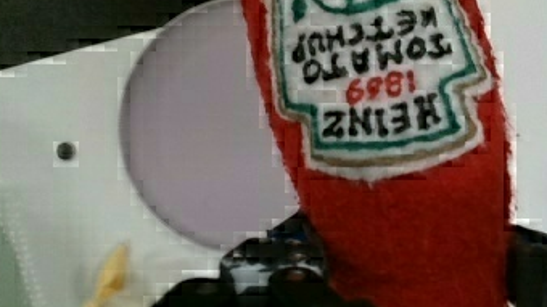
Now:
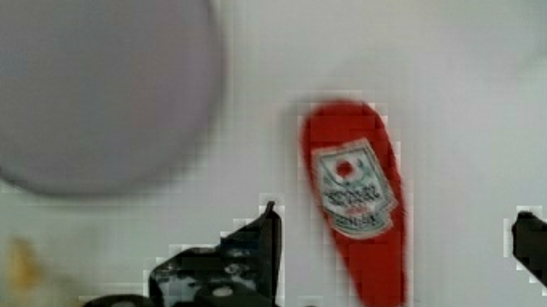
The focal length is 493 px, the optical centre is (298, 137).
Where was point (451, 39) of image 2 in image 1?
out of view
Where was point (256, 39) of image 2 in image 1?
out of view
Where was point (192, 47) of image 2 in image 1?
out of view
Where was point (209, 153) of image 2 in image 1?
out of view
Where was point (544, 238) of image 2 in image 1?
on the gripper
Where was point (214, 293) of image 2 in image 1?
on the gripper
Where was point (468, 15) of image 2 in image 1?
out of view
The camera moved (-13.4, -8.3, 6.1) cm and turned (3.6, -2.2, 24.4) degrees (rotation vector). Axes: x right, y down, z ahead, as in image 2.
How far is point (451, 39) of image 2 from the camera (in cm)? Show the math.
In image 1: out of view, so can't triangulate
Depth by eye: about 41.4 cm
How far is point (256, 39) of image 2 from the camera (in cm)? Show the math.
In image 1: out of view, so can't triangulate
Depth by eye: about 41.3 cm
